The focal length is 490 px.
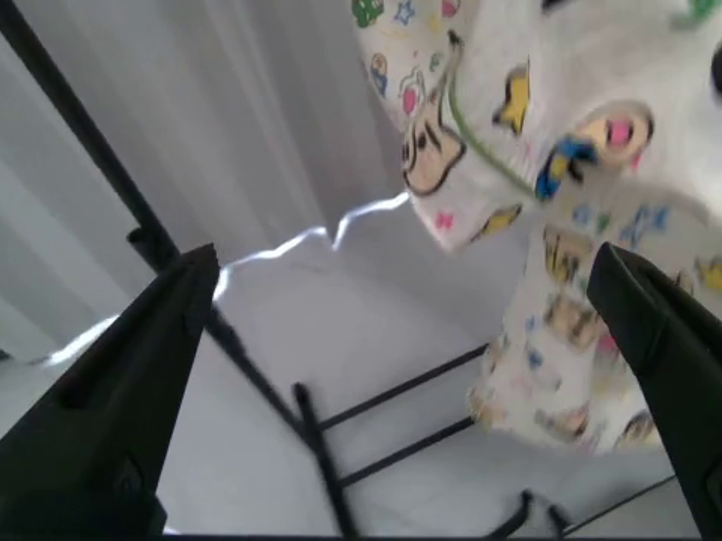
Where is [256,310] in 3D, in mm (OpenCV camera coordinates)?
(-300, 116, 1413)

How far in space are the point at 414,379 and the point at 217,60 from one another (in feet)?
2.84

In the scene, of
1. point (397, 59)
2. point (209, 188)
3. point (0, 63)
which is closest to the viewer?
point (397, 59)

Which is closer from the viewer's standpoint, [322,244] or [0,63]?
[0,63]

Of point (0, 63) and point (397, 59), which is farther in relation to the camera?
point (0, 63)

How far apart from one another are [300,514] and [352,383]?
31.6 centimetres

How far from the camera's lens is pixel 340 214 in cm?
155.4

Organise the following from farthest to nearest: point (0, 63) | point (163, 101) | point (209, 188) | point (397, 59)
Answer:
point (209, 188) > point (163, 101) > point (0, 63) > point (397, 59)

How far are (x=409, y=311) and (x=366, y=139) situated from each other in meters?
0.51

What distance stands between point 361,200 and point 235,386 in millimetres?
685

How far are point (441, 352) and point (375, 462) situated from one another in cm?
31.2

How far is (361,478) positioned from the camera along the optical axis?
1.05 meters

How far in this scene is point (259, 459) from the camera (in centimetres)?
113.1

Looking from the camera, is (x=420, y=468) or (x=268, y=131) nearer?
(x=420, y=468)

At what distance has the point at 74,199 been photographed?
3.883 ft

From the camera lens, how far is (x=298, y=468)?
3.608 ft

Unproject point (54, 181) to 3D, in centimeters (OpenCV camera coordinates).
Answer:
(-71.1, -20.8, 113.5)

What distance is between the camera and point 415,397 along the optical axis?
1145 millimetres

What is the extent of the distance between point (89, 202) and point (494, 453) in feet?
3.66

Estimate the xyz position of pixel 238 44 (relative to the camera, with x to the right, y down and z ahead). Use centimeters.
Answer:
(-27.2, -50.4, 108.7)

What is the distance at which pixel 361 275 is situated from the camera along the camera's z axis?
1415 mm

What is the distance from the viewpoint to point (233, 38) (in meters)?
1.07

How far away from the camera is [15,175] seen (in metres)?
1.09
